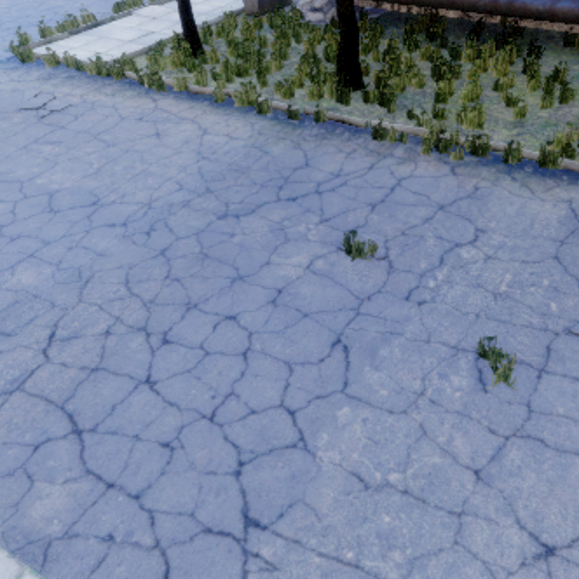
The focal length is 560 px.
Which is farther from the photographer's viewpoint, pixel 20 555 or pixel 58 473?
pixel 58 473

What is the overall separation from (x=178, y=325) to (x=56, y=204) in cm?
401

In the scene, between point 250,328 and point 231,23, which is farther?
point 231,23

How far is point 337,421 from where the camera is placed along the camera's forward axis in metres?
5.76

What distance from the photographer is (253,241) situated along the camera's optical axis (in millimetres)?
8492

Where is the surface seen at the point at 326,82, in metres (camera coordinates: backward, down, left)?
(-12.29, -4.43, -0.91)

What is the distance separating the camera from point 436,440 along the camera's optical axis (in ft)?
17.7

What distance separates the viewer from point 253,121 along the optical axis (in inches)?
467

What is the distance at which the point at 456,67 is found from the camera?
41.1 feet

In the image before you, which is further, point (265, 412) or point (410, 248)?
point (410, 248)

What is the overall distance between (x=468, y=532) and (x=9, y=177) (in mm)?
9807

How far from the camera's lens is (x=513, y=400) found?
562 centimetres

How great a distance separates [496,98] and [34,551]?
11345 millimetres

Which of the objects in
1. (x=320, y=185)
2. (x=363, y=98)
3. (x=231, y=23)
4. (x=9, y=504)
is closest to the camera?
(x=9, y=504)

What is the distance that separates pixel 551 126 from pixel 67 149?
369 inches

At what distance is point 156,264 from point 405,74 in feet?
24.2

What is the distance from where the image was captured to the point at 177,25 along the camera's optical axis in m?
17.7

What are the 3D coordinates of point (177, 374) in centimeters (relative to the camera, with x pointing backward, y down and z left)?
(-660, 98, 122)

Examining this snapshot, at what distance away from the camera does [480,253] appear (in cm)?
763

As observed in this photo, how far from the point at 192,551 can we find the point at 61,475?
5.40 ft

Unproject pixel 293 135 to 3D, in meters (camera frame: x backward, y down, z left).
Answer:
(-11.18, -2.99, -0.18)

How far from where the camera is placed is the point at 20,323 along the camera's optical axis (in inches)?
301

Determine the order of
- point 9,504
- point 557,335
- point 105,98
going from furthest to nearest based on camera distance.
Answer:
point 105,98
point 557,335
point 9,504
